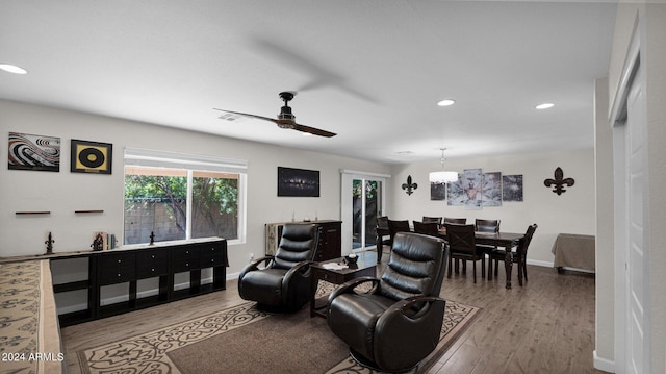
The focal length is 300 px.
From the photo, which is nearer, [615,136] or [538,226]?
[615,136]

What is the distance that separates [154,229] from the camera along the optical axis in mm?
4367

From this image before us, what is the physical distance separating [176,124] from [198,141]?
544 mm

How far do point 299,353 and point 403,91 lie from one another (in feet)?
8.55

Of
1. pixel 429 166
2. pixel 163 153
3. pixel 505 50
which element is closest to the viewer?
pixel 505 50

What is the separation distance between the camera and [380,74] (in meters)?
2.48

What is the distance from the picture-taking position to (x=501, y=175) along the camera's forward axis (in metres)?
6.87

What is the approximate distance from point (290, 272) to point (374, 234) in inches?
204

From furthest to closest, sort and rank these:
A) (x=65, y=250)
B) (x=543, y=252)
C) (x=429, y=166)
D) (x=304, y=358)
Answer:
(x=429, y=166)
(x=543, y=252)
(x=65, y=250)
(x=304, y=358)

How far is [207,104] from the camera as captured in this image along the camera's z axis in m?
3.29

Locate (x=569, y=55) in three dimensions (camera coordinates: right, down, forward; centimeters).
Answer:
(169, -94, 211)

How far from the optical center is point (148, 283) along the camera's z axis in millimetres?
4137

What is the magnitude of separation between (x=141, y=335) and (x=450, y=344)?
305 cm

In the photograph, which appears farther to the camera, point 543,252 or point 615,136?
point 543,252

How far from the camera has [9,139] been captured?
320 centimetres

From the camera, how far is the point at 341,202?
727cm

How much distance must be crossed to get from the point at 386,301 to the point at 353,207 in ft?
16.1

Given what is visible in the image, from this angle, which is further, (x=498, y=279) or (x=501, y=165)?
(x=501, y=165)

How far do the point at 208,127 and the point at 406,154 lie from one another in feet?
13.9

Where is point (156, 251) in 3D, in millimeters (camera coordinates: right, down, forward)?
(-2316, 847, 3879)

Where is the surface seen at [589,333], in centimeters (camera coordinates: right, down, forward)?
(263, 150, 303)

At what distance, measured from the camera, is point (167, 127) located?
14.3 feet

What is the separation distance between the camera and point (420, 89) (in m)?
2.79
